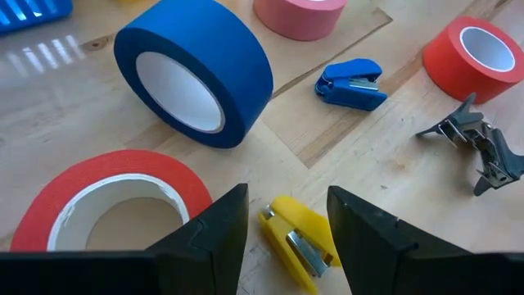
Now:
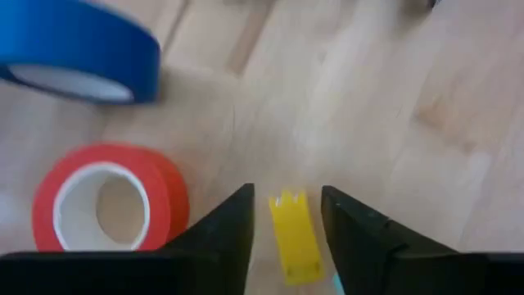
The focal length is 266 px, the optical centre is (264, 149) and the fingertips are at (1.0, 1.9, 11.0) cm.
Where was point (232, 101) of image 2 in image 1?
[292, 183]
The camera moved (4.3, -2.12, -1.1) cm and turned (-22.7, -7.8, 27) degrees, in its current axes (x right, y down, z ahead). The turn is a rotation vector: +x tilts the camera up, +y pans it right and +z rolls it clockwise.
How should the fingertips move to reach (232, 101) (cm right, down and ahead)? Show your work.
Match in image 1: (292, 183)
Lens distortion: small
Without the rotation = (292, 183) rotated by (22.7, 7.8, -27) degrees = (318, 52)
Disparity in x = 318 − 232 = 86 px
Pixels from centre = 318 − 264 = 54 px
Depth = (focal length × move right − pixels from centre × move ahead) ÷ disparity = (266 × 4.3 − 54 × (-1.1)) ÷ 86 = (1143.8 − (-59.4)) ÷ 86 = 1203.2 ÷ 86 = 14.0 cm
Right of the camera = (x − centre x) × depth ÷ focal length = (232 − 264) × 14.0 ÷ 266 = -1.7 cm
Down from the camera = (y − centre y) × depth ÷ focal length = (101 − 149) × 14.0 ÷ 266 = -2.5 cm
From the fingertips = (right, down, depth) − fingertips = (-1.7, -2.5, 14.0) − (1.0, 1.9, 11.0) = (-2.7, -4.4, 3.0) cm
Would closing now pinch that exact spot? no
